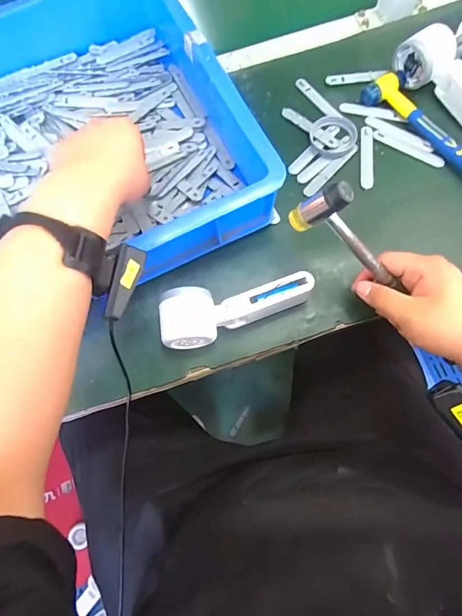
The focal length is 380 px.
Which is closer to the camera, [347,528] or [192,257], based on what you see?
[347,528]

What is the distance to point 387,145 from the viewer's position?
49.3 cm

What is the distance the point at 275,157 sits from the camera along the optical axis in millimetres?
395

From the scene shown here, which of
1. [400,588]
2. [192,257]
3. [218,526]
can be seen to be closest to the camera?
[400,588]

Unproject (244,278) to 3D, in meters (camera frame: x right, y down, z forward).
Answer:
(0.016, -0.035, 0.457)

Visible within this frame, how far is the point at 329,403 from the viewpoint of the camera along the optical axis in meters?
0.560

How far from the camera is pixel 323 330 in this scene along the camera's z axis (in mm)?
426

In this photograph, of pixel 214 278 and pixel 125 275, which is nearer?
pixel 125 275

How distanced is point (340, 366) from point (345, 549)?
28.5cm

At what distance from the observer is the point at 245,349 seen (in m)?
0.434

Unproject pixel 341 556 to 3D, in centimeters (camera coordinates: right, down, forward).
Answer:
(8.3, 18.7, 28.9)

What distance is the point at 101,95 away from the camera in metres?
0.533

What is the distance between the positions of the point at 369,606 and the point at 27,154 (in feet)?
1.948

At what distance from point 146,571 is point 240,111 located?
1.674 feet

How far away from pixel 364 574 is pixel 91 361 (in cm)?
32.8

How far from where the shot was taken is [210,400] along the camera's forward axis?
44.90 inches

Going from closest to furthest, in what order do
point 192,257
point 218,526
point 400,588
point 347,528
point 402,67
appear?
point 400,588, point 347,528, point 218,526, point 192,257, point 402,67

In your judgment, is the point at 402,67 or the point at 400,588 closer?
the point at 400,588

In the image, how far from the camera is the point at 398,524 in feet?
1.034

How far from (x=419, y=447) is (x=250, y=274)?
30.4 cm

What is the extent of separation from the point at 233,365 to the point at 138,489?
193mm

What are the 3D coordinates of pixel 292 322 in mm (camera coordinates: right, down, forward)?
(70, 16, 440)

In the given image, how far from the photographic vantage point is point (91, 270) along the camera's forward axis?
313mm
